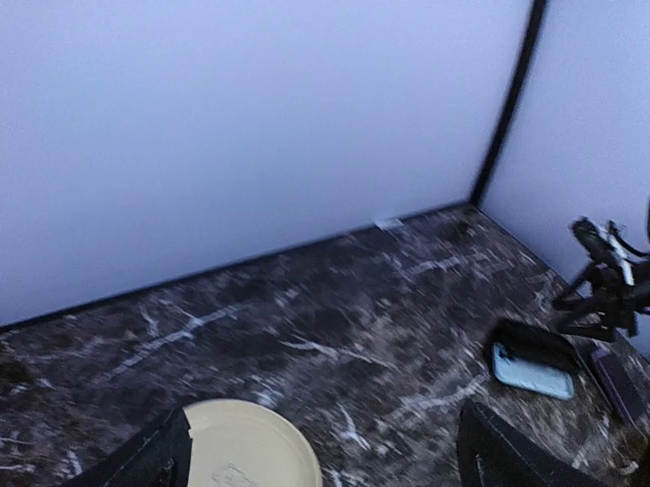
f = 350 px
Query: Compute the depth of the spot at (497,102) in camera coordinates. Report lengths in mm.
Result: 747
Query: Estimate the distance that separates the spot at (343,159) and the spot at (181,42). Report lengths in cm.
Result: 35.2
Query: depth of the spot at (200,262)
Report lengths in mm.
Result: 590
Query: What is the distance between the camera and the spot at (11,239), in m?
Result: 0.371
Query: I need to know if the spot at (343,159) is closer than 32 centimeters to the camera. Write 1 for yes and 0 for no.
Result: 0
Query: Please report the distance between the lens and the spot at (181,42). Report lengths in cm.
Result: 35.9
